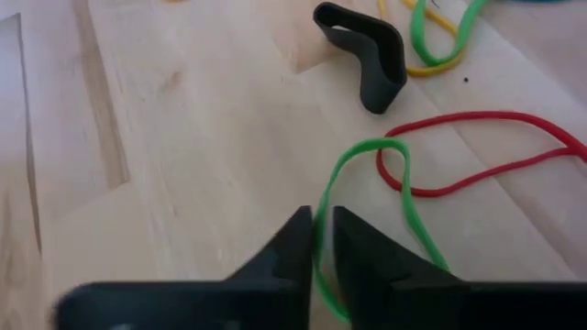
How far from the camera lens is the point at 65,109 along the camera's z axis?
0.15 m

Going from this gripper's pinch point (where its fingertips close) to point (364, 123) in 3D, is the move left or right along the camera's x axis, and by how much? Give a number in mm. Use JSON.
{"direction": "right", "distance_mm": 19}

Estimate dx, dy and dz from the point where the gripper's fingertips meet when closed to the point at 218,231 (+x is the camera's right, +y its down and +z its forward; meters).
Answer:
(-0.040, 0.006, 0.007)

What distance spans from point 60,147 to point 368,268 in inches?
6.14

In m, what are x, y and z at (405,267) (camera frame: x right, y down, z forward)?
(0.023, 0.021, 0.063)

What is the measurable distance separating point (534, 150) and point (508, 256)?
0.04 metres

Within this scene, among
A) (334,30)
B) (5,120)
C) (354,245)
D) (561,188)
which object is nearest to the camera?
(354,245)

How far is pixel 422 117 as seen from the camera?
4.79 inches

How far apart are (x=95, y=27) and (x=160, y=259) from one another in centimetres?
14.8

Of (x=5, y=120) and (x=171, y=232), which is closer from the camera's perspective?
(x=171, y=232)

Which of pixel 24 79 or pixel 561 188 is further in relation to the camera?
pixel 24 79

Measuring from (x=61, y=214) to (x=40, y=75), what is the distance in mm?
90

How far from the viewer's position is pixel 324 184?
11.7 centimetres

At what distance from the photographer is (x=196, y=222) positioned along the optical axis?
0.390 feet

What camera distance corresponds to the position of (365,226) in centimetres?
8.7

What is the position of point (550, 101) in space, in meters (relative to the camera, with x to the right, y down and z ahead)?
(0.101, -0.026, 0.116)

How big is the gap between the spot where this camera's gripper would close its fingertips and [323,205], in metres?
0.006

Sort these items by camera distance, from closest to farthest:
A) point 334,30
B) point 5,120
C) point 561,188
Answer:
point 561,188 → point 334,30 → point 5,120

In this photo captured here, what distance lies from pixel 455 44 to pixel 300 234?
4.47 inches

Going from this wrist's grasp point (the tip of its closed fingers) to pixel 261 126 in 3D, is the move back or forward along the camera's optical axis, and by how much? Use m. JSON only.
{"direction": "forward", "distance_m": 0.022}

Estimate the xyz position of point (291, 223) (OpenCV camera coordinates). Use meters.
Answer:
(-0.001, 0.017, 0.090)

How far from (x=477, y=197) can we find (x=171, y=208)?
4.68 inches

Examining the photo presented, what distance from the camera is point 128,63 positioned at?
158 mm

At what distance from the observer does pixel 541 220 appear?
101 millimetres

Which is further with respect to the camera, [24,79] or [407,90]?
[24,79]

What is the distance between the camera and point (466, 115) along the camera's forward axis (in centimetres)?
11.8

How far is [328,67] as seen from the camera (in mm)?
138
